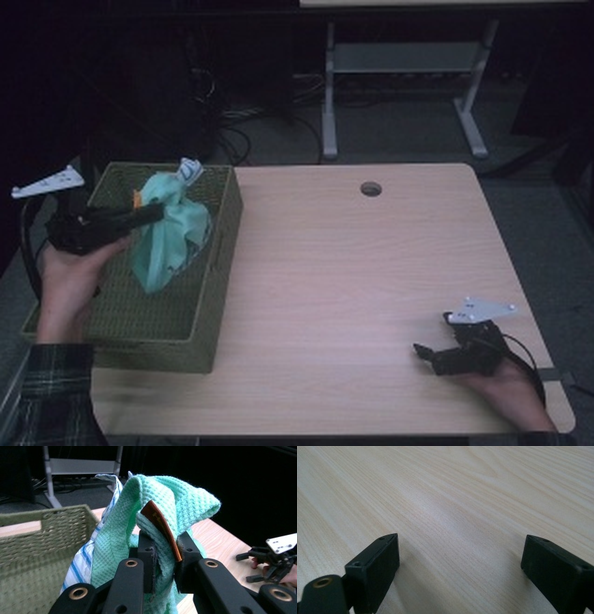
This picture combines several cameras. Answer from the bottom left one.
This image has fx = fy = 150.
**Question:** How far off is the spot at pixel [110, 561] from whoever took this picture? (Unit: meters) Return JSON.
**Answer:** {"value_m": 0.128}

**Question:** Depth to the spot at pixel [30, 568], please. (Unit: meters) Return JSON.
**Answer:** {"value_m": 0.302}

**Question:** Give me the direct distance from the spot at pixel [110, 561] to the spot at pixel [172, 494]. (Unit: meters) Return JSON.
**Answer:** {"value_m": 0.075}

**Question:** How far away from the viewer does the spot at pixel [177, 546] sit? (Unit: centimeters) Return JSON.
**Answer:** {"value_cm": 8.7}

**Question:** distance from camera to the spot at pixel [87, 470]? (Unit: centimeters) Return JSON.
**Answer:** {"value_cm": 170.1}

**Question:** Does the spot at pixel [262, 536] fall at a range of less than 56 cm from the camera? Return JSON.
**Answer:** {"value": false}

